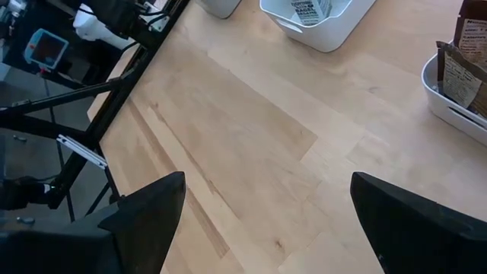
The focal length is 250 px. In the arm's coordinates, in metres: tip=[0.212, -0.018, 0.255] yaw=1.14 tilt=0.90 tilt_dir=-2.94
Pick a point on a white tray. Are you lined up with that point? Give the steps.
White tray: pixel (323, 36)
Going straight down, the gripper lands at: (377, 206)
Offset right in the picture: about -0.026 m
Offset up in the picture: about 0.239 m
Picture right, in the arm's axes = (cos(yaw), sin(yaw)) = (cos(1.14), sin(1.14)) = (0.418, 0.909)
Picture up, in the arm's axes = (-sin(yaw), cos(yaw)) = (-0.909, 0.418)
Move = offset right * picture right + offset up * picture up = -0.026 * (0.418, 0.909) + 0.239 * (-0.909, 0.418) = (-0.228, 0.076) m
Target = tip + move = (0.212, -0.018) + (-0.228, 0.076) = (-0.016, 0.058) m
Length of the move = sqrt((-0.228)^2 + 0.076^2) = 0.240 m
Lined up (within 0.02 m)? 0.240 >= 0.02, so no
